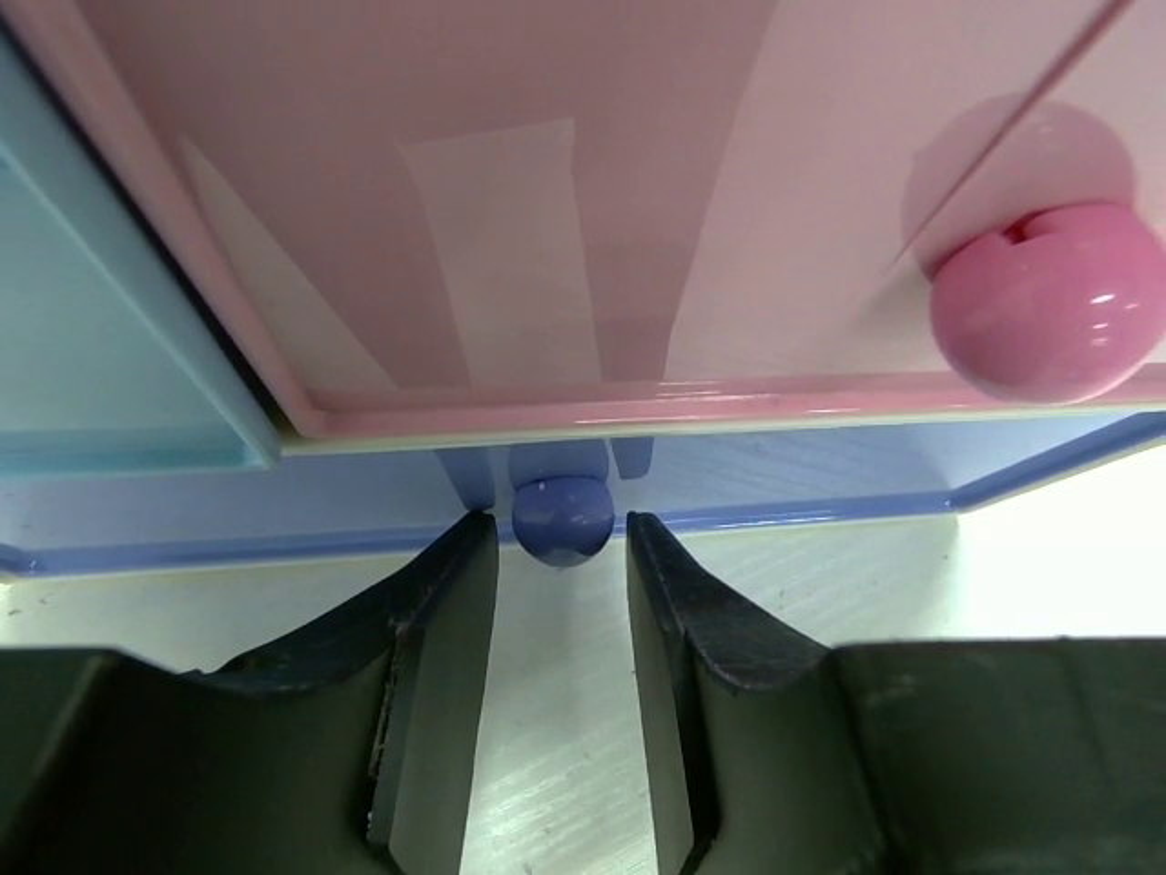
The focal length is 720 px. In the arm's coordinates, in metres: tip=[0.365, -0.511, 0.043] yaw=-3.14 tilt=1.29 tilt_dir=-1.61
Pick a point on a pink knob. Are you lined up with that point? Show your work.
Pink knob: at (1050, 305)
Where the gripper would land if it went straight down: (559, 525)
Offset right in the picture ≈ 0.038 m
Offset up in the picture ≈ -0.002 m
Picture right, in the arm's axes = (cos(yaw), sin(yaw)) = (cos(-3.14), sin(-3.14)) = (-1.000, -0.002)
Picture up, in the arm's axes = (-sin(yaw), cos(yaw)) = (0.002, -1.000)
Move = offset right · picture right + offset up · picture up = 0.038 · (-1.000, -0.002) + (-0.002) · (0.002, -1.000) = (-0.038, 0.002) m
New position = tip + move = (0.365, -0.511) + (-0.038, 0.002) = (0.327, -0.509) m
Distance to move = √((-0.038)² + 0.002²) = 0.038 m
Lined up (within 0.02 m)? 0.038 ≥ 0.02, so no
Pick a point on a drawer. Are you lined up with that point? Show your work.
Drawer: at (119, 381)
Where the gripper would land if it went straight down: (559, 525)
Offset right in the picture ≈ -0.059 m
Offset up in the picture ≈ -0.004 m
Picture right, in the arm's axes = (cos(yaw), sin(yaw)) = (cos(-3.14), sin(-3.14)) = (-1.000, -0.002)
Picture up, in the arm's axes = (-sin(yaw), cos(yaw)) = (0.002, -1.000)
Move = offset right · picture right + offset up · picture up = -0.059 · (-1.000, -0.002) + (-0.004) · (0.002, -1.000) = (0.059, 0.004) m
New position = tip + move = (0.365, -0.511) + (0.059, 0.004) = (0.424, -0.507) m
Distance to move = √(0.059² + 0.004²) = 0.059 m
Lined up (within 0.02 m)? 0.059 ≥ 0.02, so no
